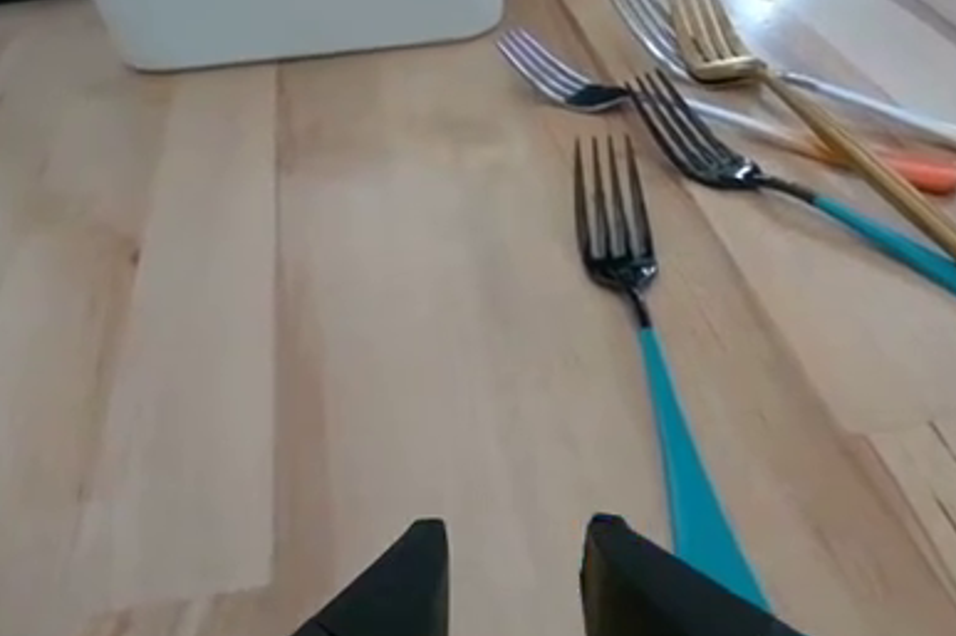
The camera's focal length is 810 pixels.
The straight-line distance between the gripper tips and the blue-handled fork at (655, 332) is 129 mm.
